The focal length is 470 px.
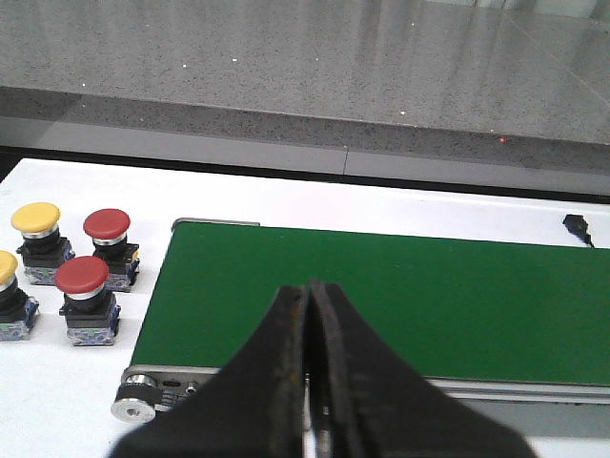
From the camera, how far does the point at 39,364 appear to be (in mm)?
377

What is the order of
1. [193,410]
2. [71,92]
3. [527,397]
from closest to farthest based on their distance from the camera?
[193,410]
[527,397]
[71,92]

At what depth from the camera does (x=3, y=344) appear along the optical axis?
388 millimetres

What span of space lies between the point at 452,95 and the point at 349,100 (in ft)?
0.51

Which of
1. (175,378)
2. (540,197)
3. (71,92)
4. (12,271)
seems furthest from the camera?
(540,197)

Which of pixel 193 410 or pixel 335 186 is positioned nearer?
pixel 193 410

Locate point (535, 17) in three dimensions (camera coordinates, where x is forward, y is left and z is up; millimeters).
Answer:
(1063, -517, 428)

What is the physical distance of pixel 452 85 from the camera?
0.68 meters

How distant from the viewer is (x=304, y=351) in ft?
0.33

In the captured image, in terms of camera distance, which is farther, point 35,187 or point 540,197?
point 540,197

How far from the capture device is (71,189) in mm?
559

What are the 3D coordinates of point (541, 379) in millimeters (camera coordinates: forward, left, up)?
(333, -167, -121)

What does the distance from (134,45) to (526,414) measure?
0.66 meters

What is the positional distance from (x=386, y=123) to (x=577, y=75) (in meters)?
0.41

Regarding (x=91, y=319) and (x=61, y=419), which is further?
(x=91, y=319)

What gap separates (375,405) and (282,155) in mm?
552

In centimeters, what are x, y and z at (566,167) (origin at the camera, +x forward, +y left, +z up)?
(60.2, -33.3, 5.2)

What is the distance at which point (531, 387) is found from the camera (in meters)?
0.33

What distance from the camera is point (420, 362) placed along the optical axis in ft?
1.10

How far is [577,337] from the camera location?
0.37m

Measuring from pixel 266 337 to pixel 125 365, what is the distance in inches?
13.51

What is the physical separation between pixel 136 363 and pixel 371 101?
0.43 metres

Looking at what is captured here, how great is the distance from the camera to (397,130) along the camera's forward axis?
573 millimetres
